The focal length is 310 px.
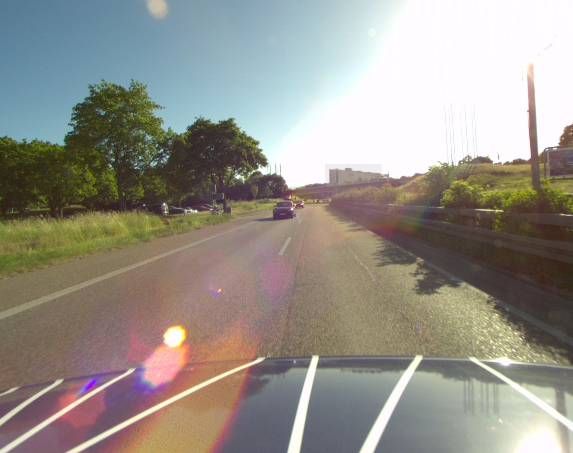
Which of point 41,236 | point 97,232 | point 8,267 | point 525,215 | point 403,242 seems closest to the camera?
point 525,215

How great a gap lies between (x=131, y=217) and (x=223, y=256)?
13124mm

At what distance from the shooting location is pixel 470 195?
8003mm

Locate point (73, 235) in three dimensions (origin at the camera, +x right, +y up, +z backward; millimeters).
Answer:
(-8790, -315, -13850)

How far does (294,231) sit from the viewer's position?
1619 cm

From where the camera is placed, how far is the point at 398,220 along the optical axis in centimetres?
1287

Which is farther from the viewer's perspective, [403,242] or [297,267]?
[403,242]

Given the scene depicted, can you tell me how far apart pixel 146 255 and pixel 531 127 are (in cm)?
1152

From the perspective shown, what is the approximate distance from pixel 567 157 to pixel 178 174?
211 ft

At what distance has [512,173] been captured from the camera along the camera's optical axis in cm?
6775

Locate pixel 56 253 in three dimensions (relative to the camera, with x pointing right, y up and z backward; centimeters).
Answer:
(-703, -77, -1037)

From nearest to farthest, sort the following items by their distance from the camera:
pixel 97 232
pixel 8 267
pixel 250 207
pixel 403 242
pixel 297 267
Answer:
pixel 297 267 < pixel 8 267 < pixel 403 242 < pixel 97 232 < pixel 250 207

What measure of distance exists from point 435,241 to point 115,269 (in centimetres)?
905

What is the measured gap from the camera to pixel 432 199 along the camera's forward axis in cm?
1272

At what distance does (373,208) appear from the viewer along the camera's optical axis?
2121cm

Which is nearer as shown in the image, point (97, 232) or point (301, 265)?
point (301, 265)

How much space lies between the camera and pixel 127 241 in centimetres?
1316

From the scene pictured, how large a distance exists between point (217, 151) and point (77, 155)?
13429 mm

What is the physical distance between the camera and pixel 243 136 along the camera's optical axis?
40.0 metres

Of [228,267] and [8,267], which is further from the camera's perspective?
[8,267]

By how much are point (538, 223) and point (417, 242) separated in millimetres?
5229

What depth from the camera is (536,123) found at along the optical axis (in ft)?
20.5

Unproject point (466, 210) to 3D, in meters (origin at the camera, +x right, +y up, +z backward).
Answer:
(4.88, 0.43, -7.80)
